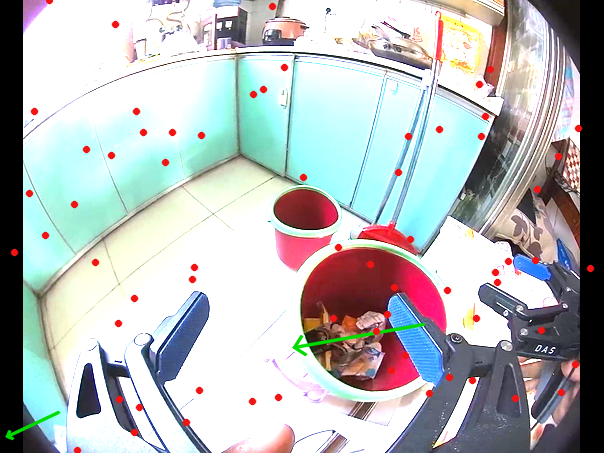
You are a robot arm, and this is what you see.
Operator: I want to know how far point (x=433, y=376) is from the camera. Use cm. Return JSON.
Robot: {"answer_cm": 5.5}
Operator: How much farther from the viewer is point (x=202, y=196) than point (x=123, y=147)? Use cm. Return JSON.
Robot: {"answer_cm": 40.2}
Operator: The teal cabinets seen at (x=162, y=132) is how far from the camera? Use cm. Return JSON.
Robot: {"answer_cm": 86.4}
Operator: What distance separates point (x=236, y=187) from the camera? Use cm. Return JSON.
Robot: {"answer_cm": 119.4}
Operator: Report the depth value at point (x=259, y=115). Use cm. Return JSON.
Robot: {"answer_cm": 107.8}
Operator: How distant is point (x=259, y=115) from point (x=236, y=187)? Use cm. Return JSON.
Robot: {"answer_cm": 44.1}
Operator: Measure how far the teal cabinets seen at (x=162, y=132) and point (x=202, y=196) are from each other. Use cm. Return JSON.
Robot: {"answer_cm": 43.2}
